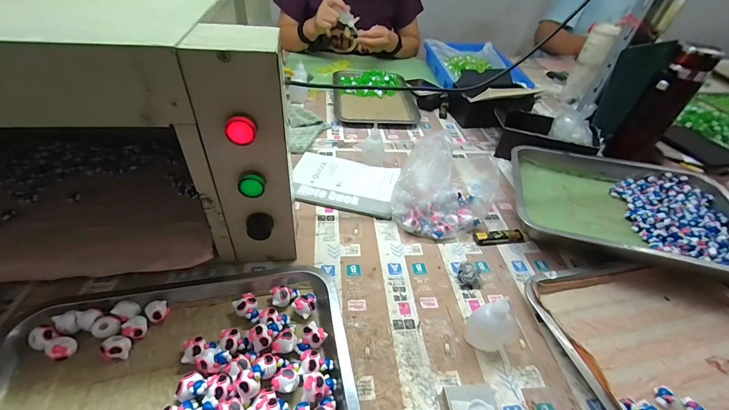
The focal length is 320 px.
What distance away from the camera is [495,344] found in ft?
1.273

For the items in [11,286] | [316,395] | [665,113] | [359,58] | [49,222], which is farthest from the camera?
[359,58]

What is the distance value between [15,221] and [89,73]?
0.813 feet

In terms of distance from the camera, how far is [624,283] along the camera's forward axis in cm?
46.1

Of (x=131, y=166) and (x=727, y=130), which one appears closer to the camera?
(x=131, y=166)

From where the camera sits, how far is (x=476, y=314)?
36.4cm

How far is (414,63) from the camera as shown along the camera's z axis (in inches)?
40.76

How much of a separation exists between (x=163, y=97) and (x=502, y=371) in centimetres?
44.6

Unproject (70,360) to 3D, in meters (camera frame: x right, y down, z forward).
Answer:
(-0.301, 0.159, 0.329)

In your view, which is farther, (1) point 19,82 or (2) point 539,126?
(2) point 539,126

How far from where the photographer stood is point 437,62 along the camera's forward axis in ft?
3.119

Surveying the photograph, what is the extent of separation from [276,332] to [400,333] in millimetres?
146

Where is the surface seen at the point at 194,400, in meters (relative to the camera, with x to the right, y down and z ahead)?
(-0.160, 0.185, 0.304)

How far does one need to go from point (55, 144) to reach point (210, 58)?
1.571 feet

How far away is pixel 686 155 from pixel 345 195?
62.4cm

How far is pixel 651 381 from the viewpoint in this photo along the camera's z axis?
36.2 cm

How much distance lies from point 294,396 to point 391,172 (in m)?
0.412

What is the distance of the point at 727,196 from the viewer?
50.7 centimetres

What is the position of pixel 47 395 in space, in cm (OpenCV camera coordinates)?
(-30.3, 18.2, 30.6)

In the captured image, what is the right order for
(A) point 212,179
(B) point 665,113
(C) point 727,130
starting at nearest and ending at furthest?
(A) point 212,179 < (B) point 665,113 < (C) point 727,130

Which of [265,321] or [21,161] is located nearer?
[265,321]

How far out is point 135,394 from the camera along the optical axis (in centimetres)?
31.4

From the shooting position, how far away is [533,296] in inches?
16.44
